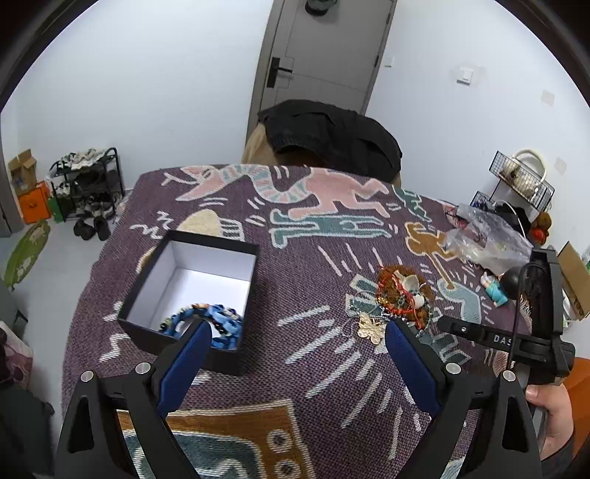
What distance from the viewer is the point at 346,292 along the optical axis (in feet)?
0.924

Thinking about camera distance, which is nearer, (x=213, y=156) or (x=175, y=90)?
(x=175, y=90)

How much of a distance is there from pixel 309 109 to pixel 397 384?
0.714m

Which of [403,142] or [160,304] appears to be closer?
[160,304]

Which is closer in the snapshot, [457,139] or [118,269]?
[118,269]

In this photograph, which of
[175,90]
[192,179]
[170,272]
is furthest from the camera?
[175,90]

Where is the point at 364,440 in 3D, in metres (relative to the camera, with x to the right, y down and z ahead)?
(0.062, 0.169, 0.150)

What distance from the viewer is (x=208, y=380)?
170 millimetres

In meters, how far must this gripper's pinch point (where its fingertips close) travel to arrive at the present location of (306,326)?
0.112

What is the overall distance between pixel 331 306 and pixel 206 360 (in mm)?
155

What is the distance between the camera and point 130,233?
26.7cm

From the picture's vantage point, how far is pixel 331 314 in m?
0.253

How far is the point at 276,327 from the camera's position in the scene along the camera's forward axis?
8.92 inches

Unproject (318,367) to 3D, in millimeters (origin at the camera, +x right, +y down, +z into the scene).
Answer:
(20, 108, 202)

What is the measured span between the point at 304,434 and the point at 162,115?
1770mm

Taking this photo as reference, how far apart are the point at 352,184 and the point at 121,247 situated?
45.8 centimetres

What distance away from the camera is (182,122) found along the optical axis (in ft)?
4.067

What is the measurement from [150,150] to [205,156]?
0.444 metres

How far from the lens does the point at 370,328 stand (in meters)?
0.242

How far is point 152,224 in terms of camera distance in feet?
0.959

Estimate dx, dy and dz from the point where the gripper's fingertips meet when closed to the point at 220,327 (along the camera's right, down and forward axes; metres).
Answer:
(-0.070, 0.031, 0.064)

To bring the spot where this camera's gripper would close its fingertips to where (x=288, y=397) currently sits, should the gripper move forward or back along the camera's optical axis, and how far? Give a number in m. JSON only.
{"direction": "forward", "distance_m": 0.045}

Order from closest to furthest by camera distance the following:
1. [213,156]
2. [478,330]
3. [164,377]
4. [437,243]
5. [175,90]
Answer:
[164,377] → [478,330] → [437,243] → [175,90] → [213,156]

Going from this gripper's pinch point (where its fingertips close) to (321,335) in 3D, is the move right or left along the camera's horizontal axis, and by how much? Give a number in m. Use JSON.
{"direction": "right", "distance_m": 0.026}

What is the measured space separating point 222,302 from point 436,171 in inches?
48.47

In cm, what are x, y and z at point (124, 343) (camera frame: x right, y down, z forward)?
(-17.3, 8.8, 16.6)

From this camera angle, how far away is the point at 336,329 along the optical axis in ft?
0.783
